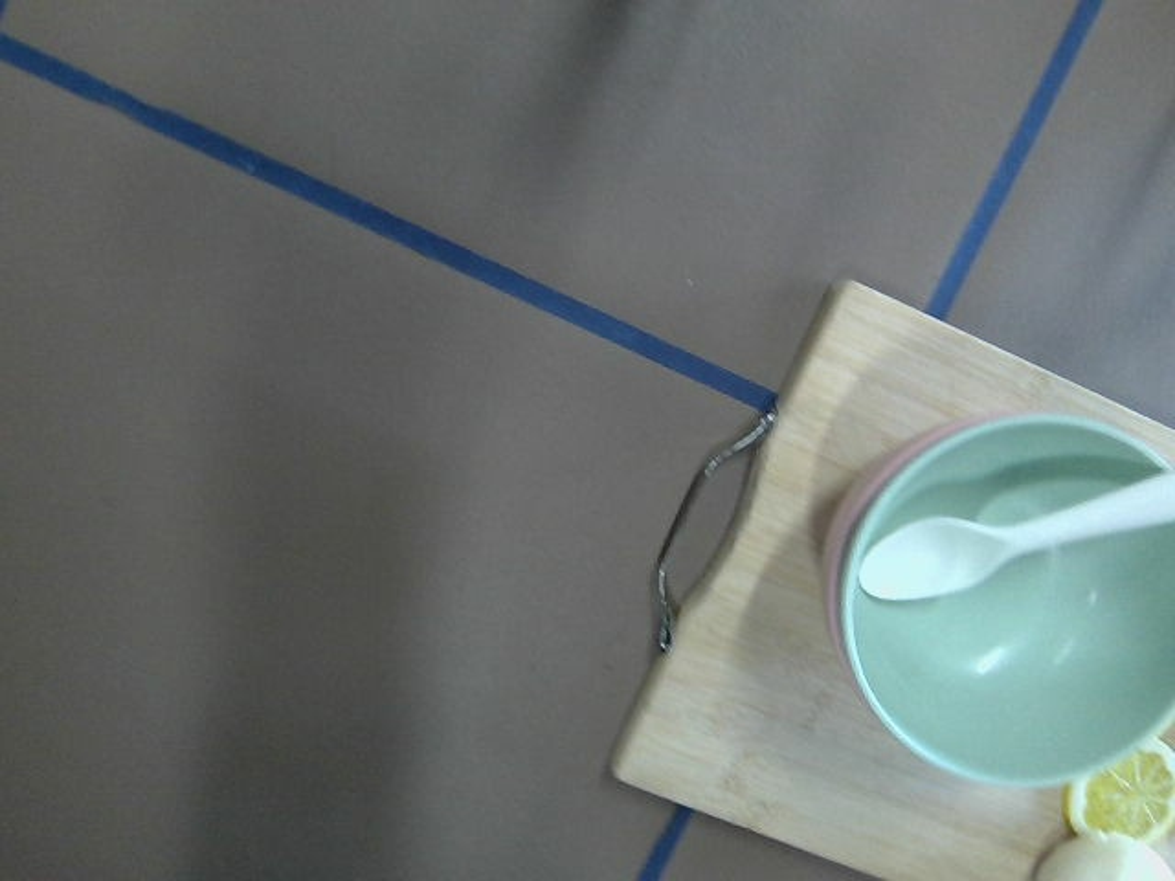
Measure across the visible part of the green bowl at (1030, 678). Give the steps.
Real size ≈ 13.2 cm
Opposite edges: (1007, 417), (1007, 784)
Apparent size = 784 - 417 = 367 px
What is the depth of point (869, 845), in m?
0.385
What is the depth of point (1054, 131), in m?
0.365
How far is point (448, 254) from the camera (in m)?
0.351
